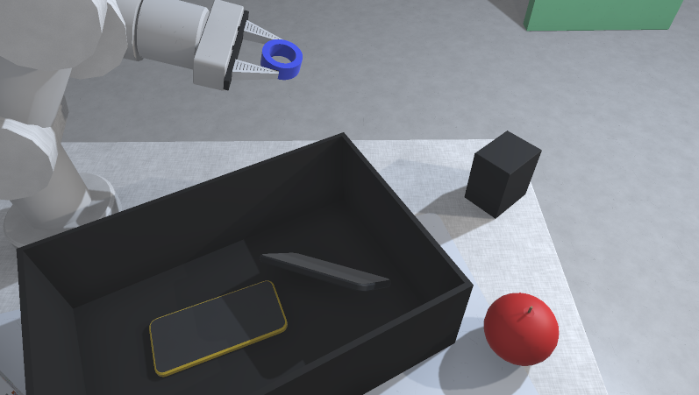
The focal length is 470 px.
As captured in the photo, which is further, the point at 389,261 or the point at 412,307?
the point at 389,261

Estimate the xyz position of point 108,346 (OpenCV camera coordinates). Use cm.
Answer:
(-27.2, 16.8, 53.4)

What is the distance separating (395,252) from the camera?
578 mm

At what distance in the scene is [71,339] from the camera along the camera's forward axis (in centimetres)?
52.0

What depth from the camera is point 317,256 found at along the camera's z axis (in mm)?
615

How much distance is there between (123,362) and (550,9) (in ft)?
8.427

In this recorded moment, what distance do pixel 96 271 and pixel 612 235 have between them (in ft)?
5.119

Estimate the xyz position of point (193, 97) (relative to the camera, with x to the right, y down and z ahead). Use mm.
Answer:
(-712, -456, 2150)

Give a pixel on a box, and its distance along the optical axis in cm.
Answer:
(502, 173), 60.4 cm

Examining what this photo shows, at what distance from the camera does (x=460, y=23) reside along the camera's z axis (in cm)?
259.1

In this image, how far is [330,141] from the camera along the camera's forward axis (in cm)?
59.4

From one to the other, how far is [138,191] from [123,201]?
2.5 cm

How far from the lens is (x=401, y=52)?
7.834 feet

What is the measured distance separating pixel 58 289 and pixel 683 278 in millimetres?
1651

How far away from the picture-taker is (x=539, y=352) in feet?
1.554

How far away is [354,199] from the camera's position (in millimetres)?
642

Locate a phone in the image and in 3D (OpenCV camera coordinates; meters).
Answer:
(216, 327), at (-0.152, 0.149, 0.539)

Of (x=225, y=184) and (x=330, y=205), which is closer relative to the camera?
(x=225, y=184)

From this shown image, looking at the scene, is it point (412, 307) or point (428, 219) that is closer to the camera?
point (412, 307)
